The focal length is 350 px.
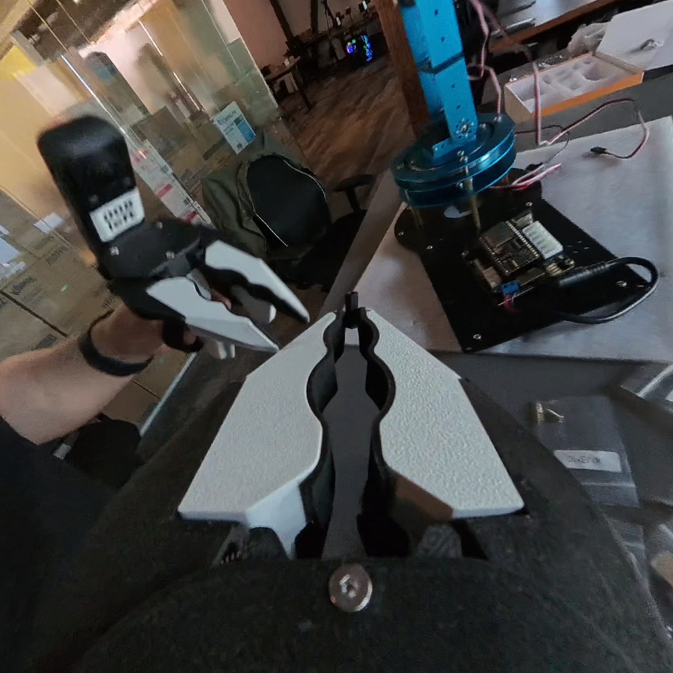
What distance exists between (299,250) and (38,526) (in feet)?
4.71

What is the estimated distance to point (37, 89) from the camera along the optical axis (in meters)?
2.02

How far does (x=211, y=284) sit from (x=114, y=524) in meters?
0.26

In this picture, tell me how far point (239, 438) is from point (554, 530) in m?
0.06

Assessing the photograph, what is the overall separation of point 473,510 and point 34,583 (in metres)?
0.30

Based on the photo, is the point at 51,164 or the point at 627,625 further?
the point at 51,164

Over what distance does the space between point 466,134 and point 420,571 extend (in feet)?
1.20

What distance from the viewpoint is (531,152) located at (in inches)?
16.32

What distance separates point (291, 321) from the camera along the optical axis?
234.3cm

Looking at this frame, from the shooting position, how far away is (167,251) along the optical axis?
276 millimetres

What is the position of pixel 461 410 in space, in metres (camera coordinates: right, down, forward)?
(0.031, 0.018, 0.084)

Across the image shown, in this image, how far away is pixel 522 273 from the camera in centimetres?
25.9

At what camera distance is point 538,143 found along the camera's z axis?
1.360 feet

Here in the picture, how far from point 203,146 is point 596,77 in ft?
8.90

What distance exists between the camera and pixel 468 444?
0.246ft

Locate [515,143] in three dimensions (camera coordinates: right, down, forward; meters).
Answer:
(0.234, -0.250, 0.448)

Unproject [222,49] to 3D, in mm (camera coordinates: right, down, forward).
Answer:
(-961, -2461, 3121)

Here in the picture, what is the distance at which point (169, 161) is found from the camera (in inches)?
103.96

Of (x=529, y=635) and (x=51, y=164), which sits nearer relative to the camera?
(x=529, y=635)

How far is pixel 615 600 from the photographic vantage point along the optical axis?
1.93 inches
